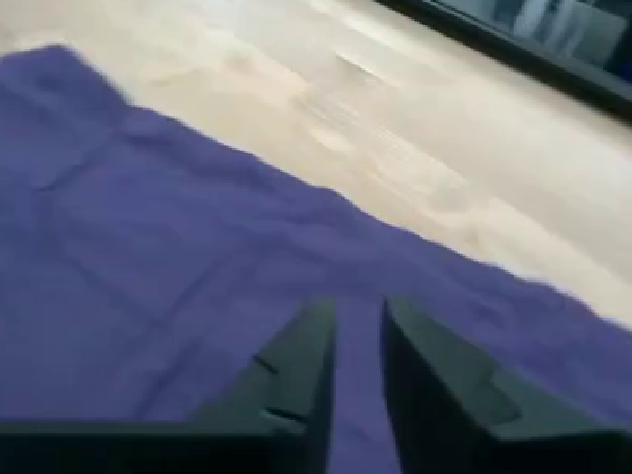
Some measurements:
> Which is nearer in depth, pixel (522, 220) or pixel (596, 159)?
pixel (522, 220)
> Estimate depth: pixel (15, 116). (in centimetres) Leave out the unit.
29.5
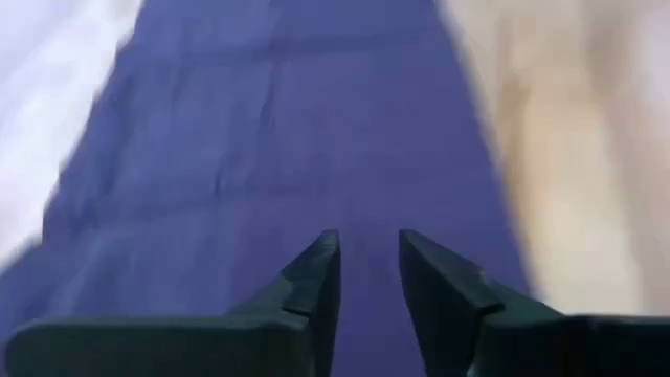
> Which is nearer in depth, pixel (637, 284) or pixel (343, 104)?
pixel (637, 284)
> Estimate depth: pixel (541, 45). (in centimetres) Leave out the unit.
20.1
